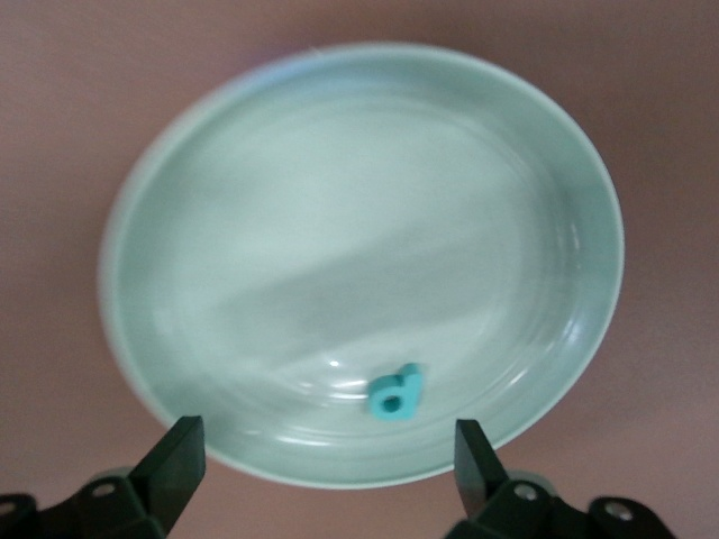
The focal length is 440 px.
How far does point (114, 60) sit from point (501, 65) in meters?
0.131

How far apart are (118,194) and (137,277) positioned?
0.032 m

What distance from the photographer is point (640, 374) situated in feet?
0.776

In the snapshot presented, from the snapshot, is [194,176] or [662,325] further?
[662,325]

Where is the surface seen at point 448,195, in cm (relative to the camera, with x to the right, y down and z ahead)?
(3.4, -3.0, 17.2)

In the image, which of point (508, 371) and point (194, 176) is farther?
point (508, 371)

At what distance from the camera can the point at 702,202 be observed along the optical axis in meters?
0.189

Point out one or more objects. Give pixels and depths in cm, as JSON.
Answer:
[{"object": "green plate", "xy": [136, 225], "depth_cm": 14.6}]

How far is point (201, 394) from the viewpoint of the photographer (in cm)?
19.5

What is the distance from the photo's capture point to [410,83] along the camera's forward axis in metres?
0.142

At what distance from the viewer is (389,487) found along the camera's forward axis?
0.263 meters

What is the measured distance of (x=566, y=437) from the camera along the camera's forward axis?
0.841 feet

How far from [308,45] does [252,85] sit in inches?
1.20

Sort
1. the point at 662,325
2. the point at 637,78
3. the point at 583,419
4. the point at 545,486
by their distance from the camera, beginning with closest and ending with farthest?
1. the point at 545,486
2. the point at 637,78
3. the point at 662,325
4. the point at 583,419

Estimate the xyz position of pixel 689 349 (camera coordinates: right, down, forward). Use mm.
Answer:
(176, 42, 231)

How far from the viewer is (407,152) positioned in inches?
6.36

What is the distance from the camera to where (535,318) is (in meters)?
0.199

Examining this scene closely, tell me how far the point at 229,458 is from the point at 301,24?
0.182 metres
